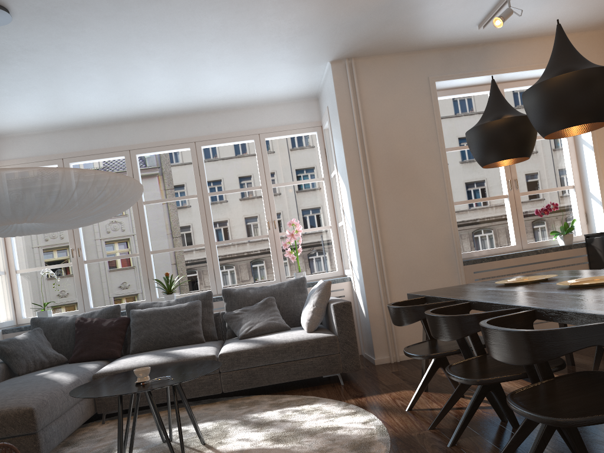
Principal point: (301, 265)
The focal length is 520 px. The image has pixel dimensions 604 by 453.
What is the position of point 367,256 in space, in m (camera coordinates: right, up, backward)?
(0.60, 0.08, -4.74)

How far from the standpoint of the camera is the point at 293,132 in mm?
5661

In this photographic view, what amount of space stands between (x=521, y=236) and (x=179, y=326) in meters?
3.38

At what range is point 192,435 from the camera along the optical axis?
11.0 ft

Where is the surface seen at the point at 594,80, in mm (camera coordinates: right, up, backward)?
(1279, 811, -2283)

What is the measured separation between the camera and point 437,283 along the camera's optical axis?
4.79 meters

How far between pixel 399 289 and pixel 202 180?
2402mm

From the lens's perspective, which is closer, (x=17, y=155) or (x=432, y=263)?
(x=432, y=263)

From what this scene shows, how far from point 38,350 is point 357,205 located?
306 cm

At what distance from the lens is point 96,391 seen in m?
2.76

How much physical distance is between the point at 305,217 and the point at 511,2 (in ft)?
180

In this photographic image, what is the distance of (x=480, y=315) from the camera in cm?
212

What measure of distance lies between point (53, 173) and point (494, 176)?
5163 cm

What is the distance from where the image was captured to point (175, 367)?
10.6 ft

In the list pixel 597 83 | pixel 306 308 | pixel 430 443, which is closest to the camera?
pixel 597 83

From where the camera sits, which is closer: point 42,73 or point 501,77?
point 42,73

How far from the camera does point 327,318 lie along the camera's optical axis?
4499 millimetres

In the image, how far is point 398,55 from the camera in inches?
189

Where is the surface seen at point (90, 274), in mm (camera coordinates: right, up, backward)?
(-24347, -1018, -60057)

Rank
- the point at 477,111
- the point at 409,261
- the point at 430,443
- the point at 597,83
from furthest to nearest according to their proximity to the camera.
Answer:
the point at 477,111 > the point at 409,261 > the point at 430,443 > the point at 597,83

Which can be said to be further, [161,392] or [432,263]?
[432,263]

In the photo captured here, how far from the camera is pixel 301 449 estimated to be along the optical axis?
2.76 m

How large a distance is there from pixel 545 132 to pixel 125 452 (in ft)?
9.64
